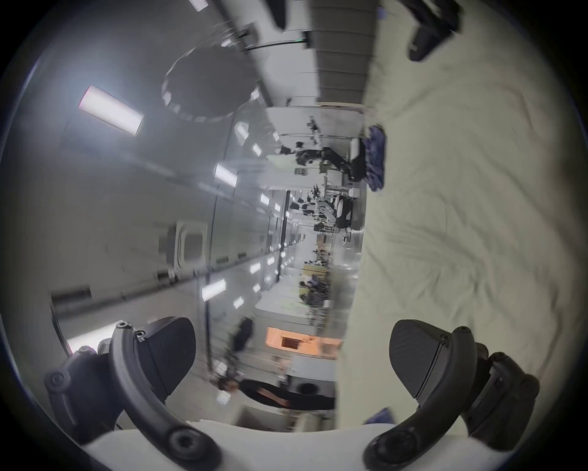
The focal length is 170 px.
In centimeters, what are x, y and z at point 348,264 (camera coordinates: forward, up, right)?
(354.7, -60.4, 116.3)

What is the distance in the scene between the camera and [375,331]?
54.0 cm

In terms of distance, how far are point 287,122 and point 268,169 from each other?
370.3 centimetres

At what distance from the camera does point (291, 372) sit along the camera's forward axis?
2.100 metres

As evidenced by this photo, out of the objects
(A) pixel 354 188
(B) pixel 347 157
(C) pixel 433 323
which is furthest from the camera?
(A) pixel 354 188

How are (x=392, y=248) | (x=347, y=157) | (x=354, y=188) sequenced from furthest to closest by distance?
(x=354, y=188), (x=347, y=157), (x=392, y=248)

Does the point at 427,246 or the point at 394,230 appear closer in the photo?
the point at 427,246

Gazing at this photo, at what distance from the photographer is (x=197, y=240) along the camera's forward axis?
350.8 cm

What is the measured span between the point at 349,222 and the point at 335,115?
2.471 meters

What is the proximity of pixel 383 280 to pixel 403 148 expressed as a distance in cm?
49.5

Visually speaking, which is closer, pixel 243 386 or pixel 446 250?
pixel 446 250

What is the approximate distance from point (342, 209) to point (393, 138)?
11.652 ft

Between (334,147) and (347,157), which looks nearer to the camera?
(347,157)

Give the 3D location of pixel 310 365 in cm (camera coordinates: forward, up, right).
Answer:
(233.5, -210.3, 27.5)

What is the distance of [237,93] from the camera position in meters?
1.180

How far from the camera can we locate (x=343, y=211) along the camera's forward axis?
13.283ft

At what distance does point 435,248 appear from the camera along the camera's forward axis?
0.312 m

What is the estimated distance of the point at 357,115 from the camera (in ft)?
7.938

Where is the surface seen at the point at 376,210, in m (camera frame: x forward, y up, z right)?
(0.810, 0.132, 0.419)

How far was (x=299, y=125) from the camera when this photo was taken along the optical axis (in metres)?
3.045

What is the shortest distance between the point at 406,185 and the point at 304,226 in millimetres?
7294

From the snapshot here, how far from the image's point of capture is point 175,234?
283.7 centimetres

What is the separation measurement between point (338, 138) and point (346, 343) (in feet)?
12.482
